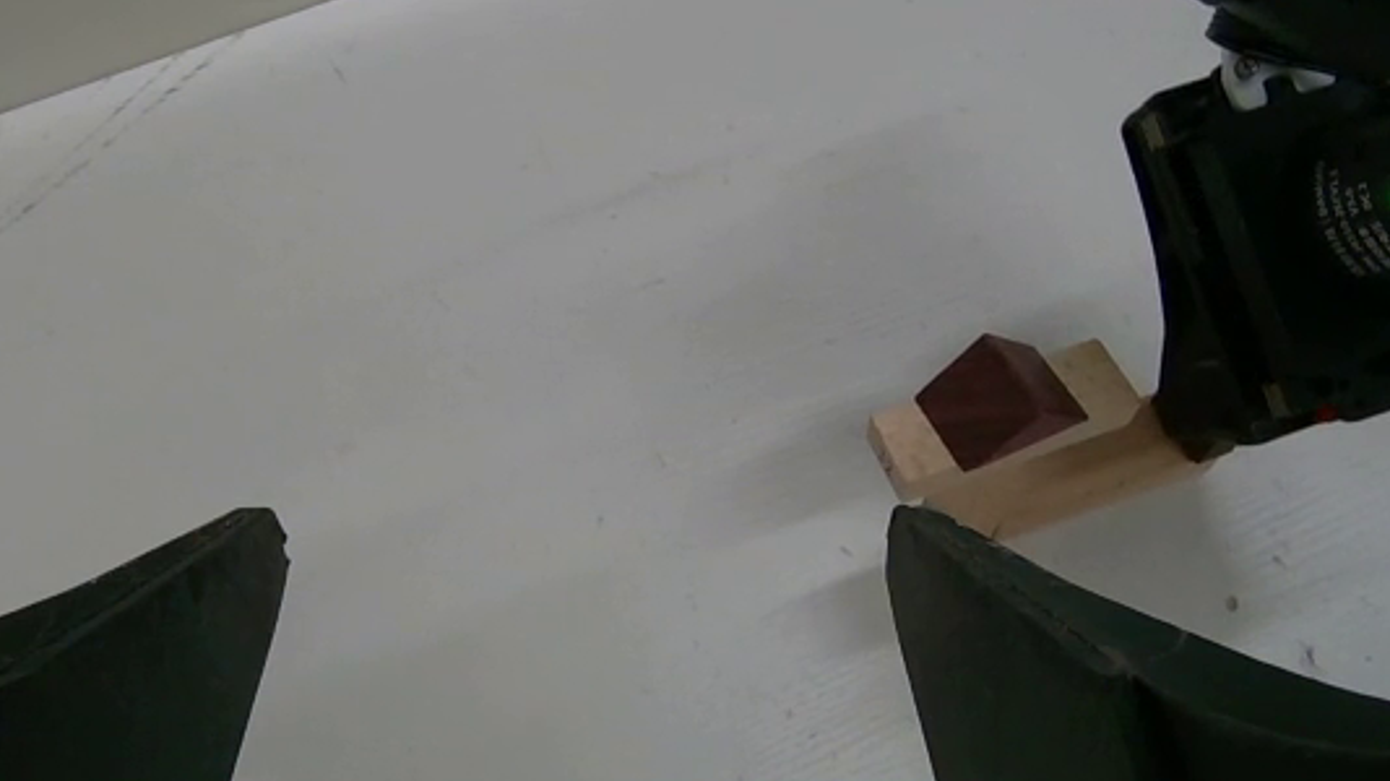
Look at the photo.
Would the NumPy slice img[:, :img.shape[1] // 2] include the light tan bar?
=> No
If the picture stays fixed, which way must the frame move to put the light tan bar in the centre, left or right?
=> Right
